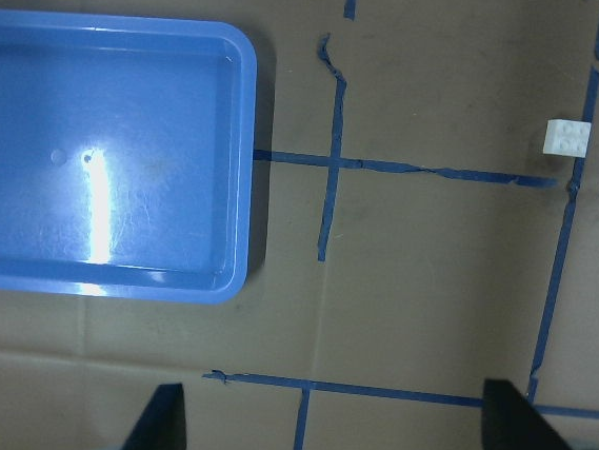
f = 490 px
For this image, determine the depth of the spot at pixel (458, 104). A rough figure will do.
approx. 47 cm
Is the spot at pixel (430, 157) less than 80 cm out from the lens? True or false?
true
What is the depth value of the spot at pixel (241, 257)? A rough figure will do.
approx. 47 cm
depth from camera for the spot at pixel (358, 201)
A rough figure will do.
approx. 49 cm
